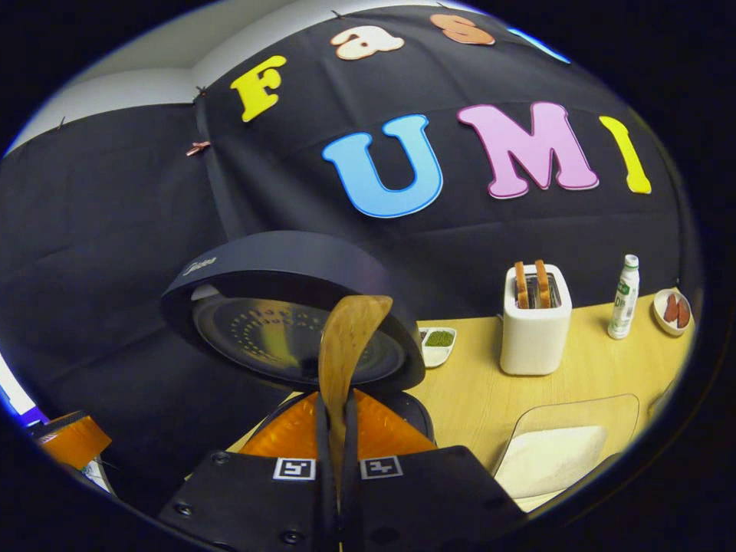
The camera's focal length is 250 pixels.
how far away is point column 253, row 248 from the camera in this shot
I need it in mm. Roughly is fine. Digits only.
130
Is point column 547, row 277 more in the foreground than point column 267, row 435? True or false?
false
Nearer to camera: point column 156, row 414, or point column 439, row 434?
point column 439, row 434
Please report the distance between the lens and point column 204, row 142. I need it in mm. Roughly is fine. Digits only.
718
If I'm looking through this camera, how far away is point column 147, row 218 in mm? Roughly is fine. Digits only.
631
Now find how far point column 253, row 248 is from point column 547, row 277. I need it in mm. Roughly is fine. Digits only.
430
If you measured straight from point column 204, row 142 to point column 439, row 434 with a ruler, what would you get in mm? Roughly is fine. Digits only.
1296
